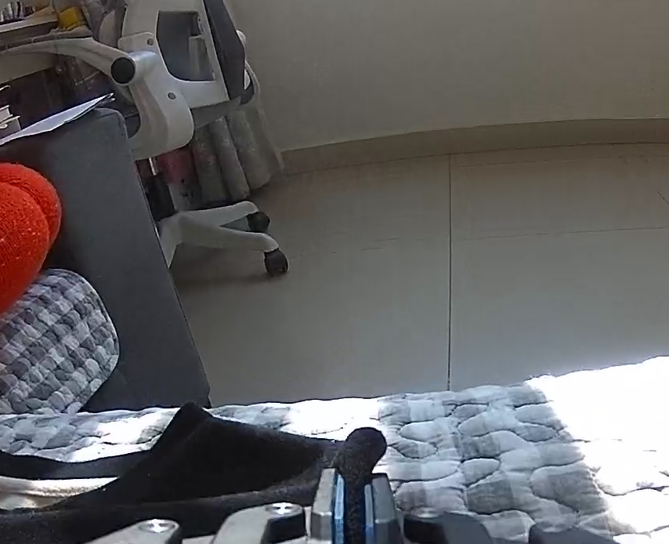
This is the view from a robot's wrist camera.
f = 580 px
What is the distance between the camera and the point at column 387, row 50?
approximately 1876 millimeters

What is the distance between the camera and the point at column 413, row 327?
approximately 1053 millimeters

What is the distance between the camera and the point at column 458, row 489?
approximately 196 millimeters

What is the distance between the camera and the point at column 527, row 340?
approximately 941 millimeters

What is the distance between the camera and the point at column 309, row 35?
approximately 1901 millimeters

What is the distance between the camera and the point at column 417, row 226?
approximately 1453 millimeters

Let me know the depth of the point at column 63, row 31.
approximately 995 millimeters

